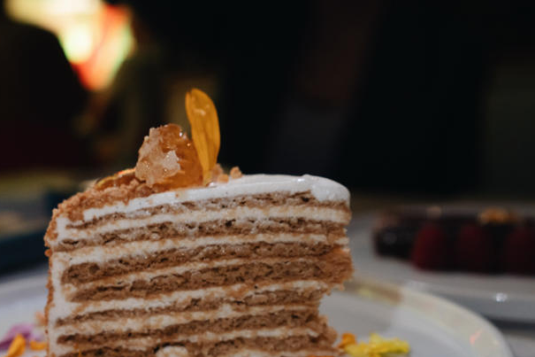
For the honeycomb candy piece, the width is 0.9 inches.
